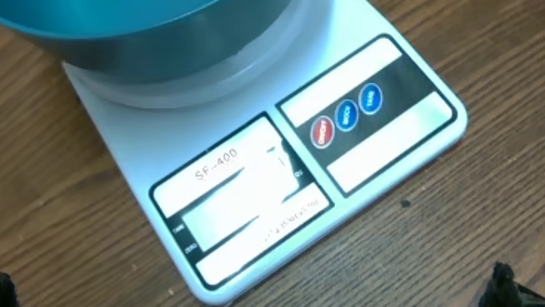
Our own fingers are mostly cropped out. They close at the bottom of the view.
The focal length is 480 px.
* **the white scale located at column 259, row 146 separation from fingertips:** 13.6 cm.
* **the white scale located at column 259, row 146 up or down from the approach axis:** Down.
